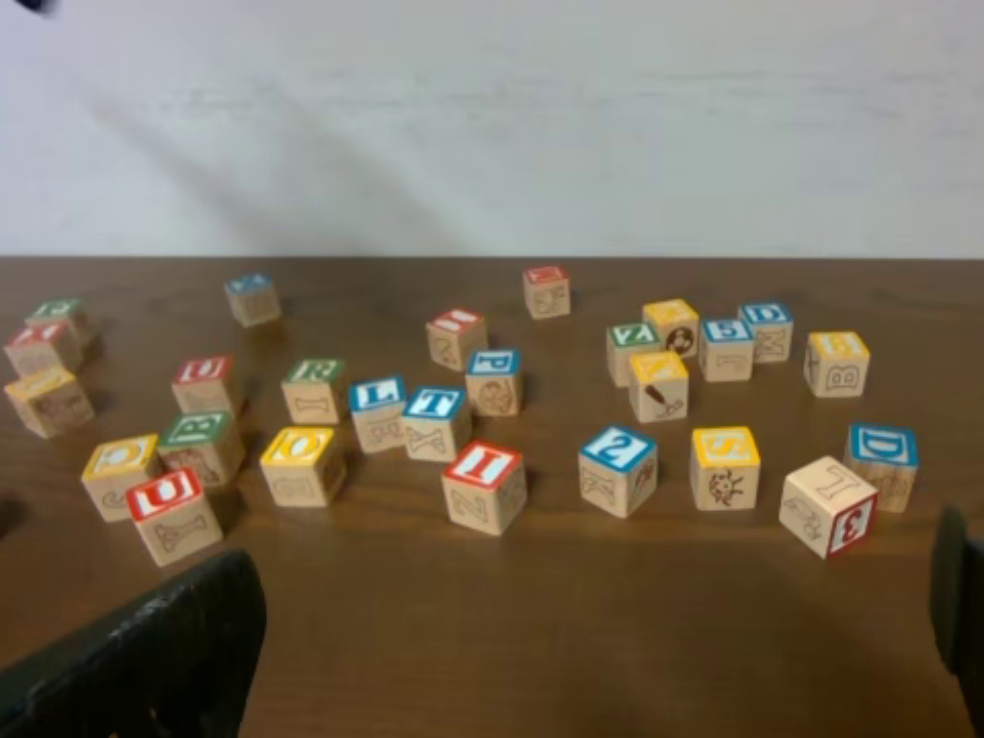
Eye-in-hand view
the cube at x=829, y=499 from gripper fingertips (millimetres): 229
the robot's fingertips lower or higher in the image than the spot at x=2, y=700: higher
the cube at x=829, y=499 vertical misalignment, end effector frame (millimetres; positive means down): 105
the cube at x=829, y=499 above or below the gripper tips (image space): above
